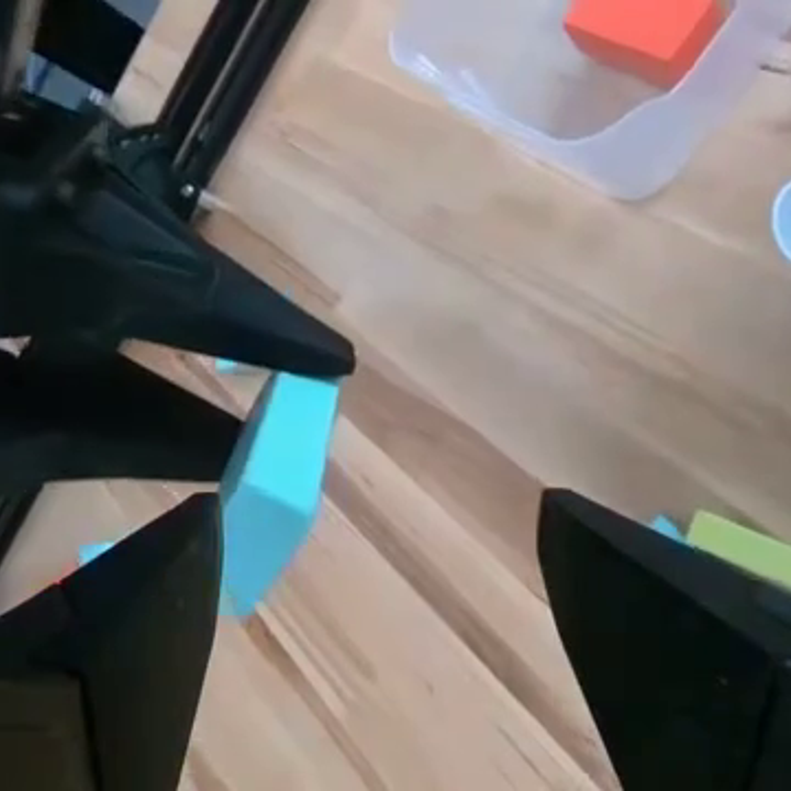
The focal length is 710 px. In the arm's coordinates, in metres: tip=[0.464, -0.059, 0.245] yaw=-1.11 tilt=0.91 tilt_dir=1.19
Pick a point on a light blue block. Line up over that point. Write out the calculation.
Light blue block: pixel (271, 486)
Going straight down, the gripper lands at: (739, 564)
Offset right in the picture ≈ -0.023 m
Offset up in the picture ≈ 0.007 m
Picture right, in the arm's axes = (cos(yaw), sin(yaw)) = (cos(-1.11), sin(-1.11)) = (0.445, -0.896)
Picture up, in the arm's axes = (-sin(yaw), cos(yaw)) = (0.896, 0.445)
Move = offset right × picture right + offset up × picture up = -0.023 × (0.445, -0.896) + 0.007 × (0.896, 0.445) = (-0.004, 0.024) m
Goal = tip + move = (0.464, -0.059) + (-0.004, 0.024) = (0.460, -0.035) m
Distance to move = √((-0.004)² + 0.024²) = 0.024 m
Already lined up (within 0.02 m)? 0.024 ≥ 0.02, so no
